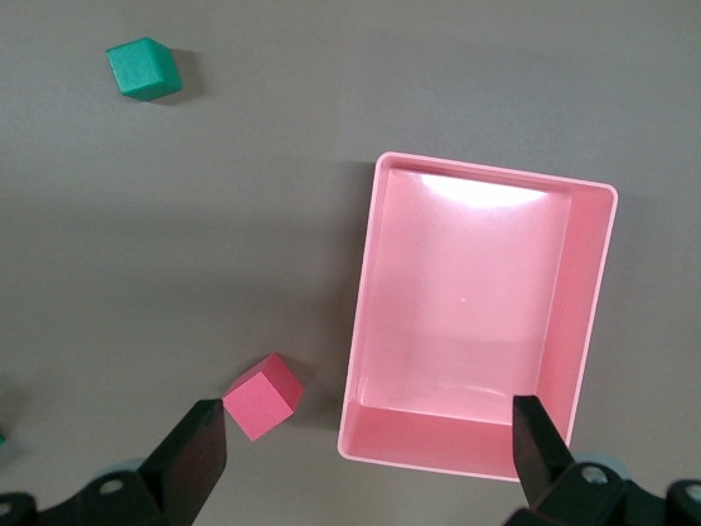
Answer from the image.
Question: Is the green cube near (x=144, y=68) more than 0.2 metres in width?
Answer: No.

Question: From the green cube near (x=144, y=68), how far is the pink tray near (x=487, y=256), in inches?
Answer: 17.0

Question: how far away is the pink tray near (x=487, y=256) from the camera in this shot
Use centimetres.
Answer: 58.2

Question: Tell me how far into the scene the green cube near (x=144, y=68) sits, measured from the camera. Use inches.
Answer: 20.1

